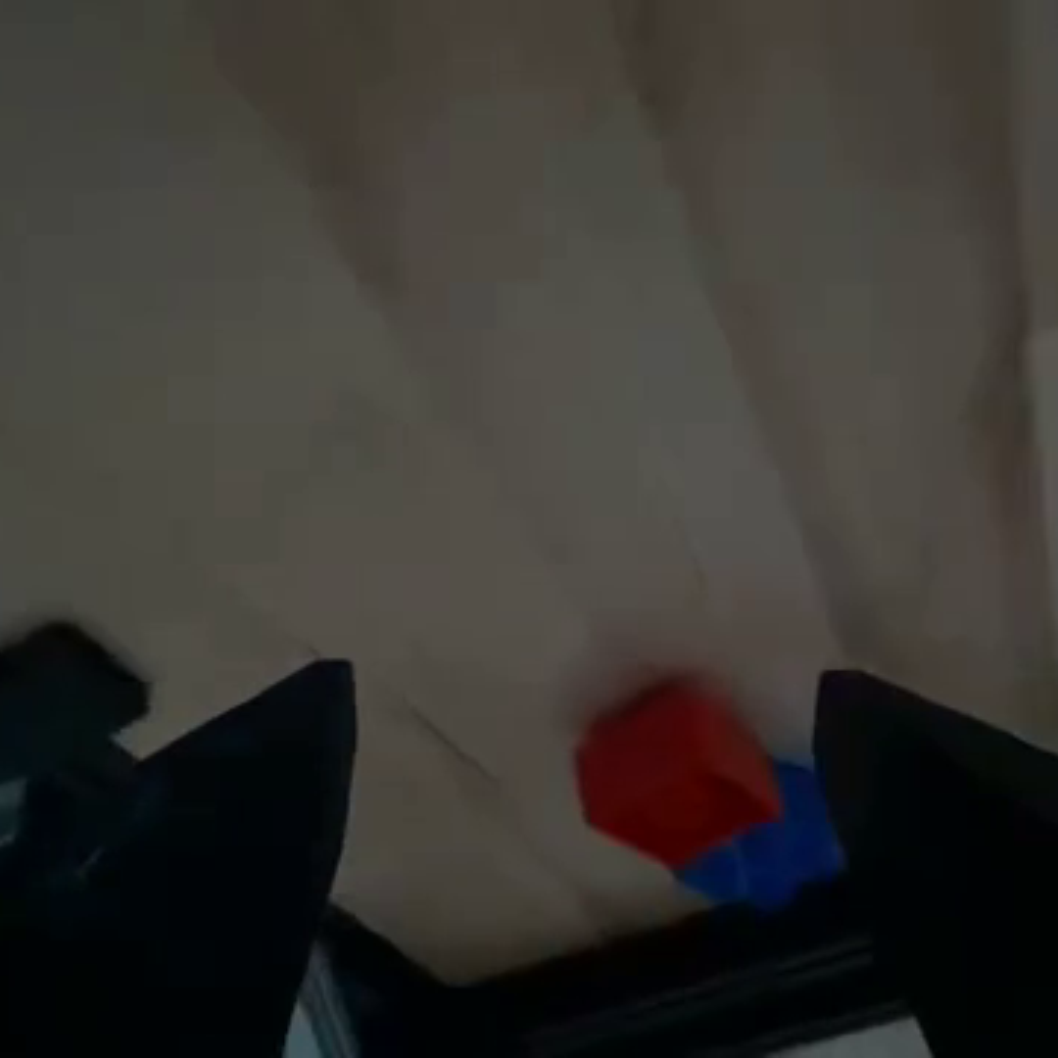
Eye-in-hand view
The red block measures 4.1 centimeters across.
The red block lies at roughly 20.2 centimeters from the camera.
